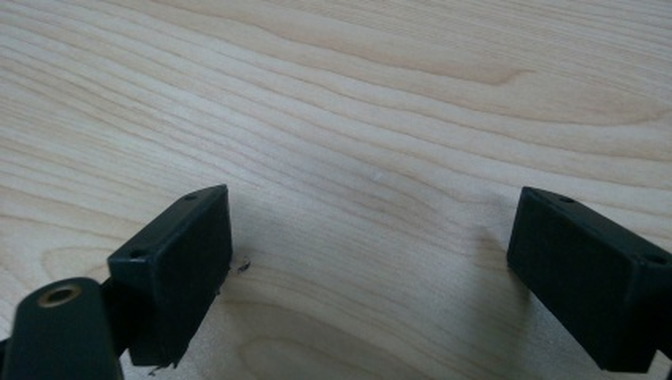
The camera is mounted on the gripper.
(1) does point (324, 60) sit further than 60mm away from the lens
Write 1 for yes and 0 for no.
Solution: 1
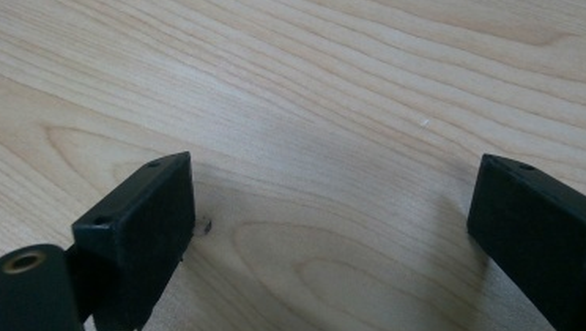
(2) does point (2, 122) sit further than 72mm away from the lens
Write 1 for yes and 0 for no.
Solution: 1
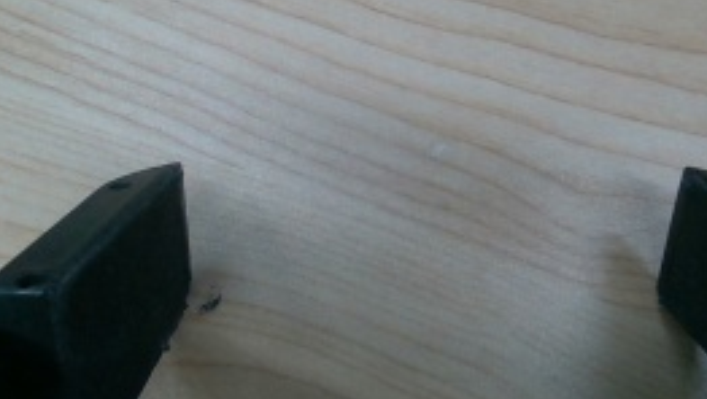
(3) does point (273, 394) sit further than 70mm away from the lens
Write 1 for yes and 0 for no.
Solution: 1
